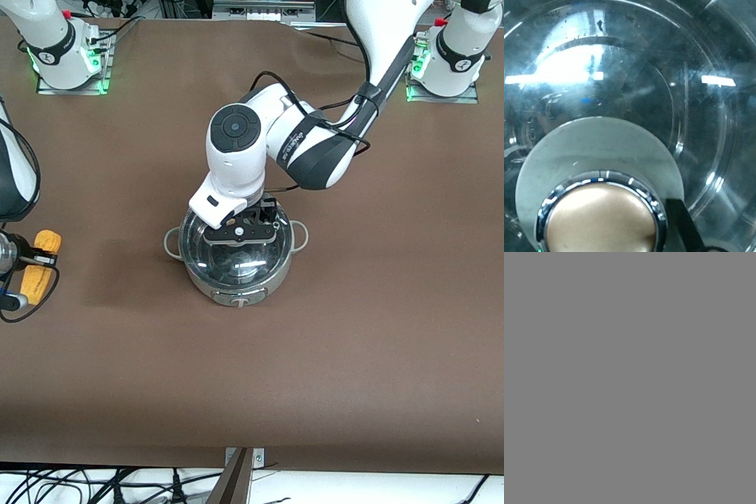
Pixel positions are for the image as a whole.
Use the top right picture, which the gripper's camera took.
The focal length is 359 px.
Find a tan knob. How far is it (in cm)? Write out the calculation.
Location: (598, 236)
Opposite edges: (543, 230), (656, 237)
Apparent span = √((656 − 543)² + (237 − 230)²) = 113 px
Physical span ≈ 3.9 cm
Depth = focal length × physical span / apparent span = 359 × 3.9 / 113 = 12.4 cm
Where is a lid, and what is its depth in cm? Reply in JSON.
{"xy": [596, 56], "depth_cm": 19.1}
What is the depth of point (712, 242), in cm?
18.5
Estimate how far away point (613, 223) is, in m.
0.123
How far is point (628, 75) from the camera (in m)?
0.194
